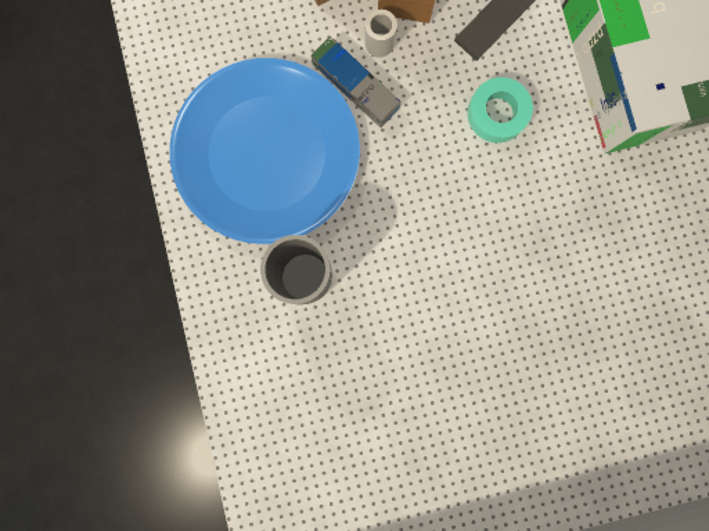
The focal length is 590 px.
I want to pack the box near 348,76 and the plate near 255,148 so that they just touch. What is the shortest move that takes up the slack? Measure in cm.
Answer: Roughly 0.6 centimeters
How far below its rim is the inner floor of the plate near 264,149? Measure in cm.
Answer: Roughly 1.4 centimeters
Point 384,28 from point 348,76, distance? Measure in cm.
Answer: Roughly 6.5 centimeters
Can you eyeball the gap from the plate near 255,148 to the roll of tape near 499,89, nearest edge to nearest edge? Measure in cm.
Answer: Roughly 11.4 centimeters
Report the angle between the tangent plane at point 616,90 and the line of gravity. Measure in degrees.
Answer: Roughly 1°
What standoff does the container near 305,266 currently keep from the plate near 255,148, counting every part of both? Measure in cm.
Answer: Roughly 1.0 centimeters
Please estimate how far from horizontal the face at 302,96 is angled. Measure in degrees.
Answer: Roughly 21°
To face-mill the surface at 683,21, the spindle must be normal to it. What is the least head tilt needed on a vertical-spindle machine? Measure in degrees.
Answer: Roughly 0°
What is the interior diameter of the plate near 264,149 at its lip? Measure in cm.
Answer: Roughly 18.0 centimeters
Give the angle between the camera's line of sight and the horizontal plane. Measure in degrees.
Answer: Roughly 85°
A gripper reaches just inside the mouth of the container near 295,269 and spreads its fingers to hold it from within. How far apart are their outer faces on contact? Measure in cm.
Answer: Roughly 5.0 centimeters
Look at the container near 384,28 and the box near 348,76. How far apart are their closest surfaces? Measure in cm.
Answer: Roughly 2.1 centimeters
